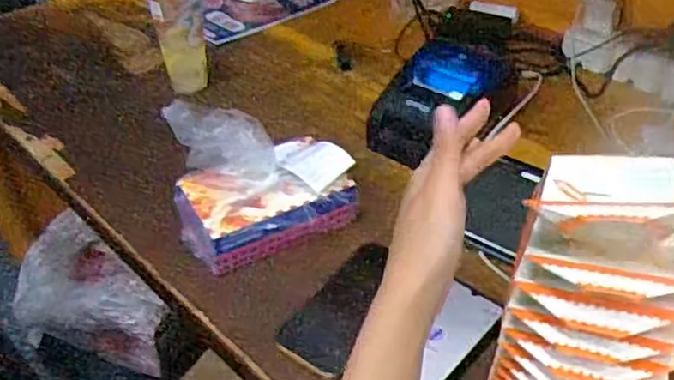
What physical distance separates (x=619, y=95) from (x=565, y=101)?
0.442 feet

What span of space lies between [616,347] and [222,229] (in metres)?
0.42

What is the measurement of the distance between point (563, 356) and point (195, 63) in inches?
29.23

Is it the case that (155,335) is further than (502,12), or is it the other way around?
(155,335)

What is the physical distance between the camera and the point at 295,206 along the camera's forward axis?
76.1 centimetres

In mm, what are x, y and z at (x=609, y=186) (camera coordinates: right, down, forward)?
(218, -3, 550)

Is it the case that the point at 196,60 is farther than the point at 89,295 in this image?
No

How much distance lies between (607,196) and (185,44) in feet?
2.17

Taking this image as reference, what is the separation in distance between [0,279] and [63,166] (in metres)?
0.62

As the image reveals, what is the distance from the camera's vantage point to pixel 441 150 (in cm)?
42.1

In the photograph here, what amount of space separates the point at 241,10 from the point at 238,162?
24.69 inches

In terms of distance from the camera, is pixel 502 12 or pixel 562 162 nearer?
pixel 562 162

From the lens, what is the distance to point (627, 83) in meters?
1.01

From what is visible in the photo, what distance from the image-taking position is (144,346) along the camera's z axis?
1.35 metres

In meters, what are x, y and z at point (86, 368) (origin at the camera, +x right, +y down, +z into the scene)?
(-0.499, 0.355, 1.354)

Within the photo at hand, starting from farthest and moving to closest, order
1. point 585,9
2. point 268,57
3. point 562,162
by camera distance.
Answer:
point 268,57, point 585,9, point 562,162

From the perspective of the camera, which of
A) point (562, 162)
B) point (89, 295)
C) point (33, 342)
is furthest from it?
point (33, 342)

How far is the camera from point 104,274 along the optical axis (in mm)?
1311

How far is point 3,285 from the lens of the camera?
1.41 meters

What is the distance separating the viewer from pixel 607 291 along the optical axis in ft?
1.39

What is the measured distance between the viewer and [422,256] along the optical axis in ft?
1.31

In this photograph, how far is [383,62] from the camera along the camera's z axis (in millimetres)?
1094

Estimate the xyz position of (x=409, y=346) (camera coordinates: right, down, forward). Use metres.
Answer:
(0.042, 0.091, 0.398)
